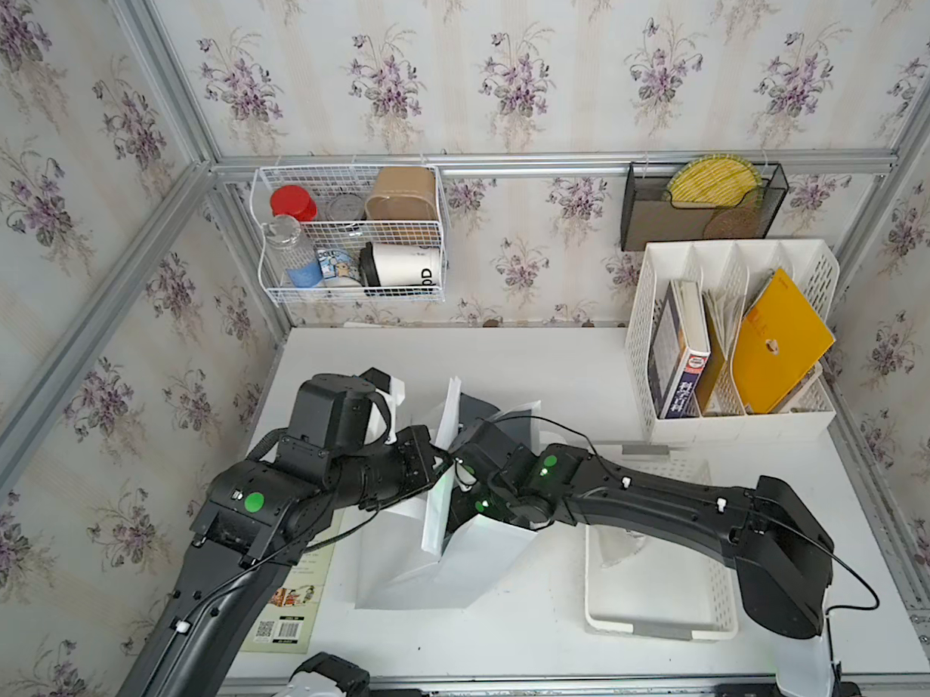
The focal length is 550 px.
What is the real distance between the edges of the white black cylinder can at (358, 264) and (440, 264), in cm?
13.7
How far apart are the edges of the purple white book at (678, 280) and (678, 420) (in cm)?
24.2
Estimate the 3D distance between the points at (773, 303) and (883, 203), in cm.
27.9
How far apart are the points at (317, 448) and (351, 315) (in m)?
0.833
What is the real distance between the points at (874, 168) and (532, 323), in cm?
71.1
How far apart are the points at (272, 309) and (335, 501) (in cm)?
86.2
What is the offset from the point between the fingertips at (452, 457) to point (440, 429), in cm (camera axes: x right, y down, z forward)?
-1.5, -3.3, 0.5
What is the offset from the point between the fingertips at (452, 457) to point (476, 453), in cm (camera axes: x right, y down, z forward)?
3.3, -0.9, -3.4
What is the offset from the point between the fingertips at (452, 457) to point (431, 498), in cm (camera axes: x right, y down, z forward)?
-1.5, 3.7, -5.4
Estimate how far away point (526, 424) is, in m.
0.841
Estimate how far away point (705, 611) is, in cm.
83.8
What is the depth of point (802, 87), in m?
0.898
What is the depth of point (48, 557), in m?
0.663
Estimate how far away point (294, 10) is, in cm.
80.6
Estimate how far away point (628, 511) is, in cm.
54.6
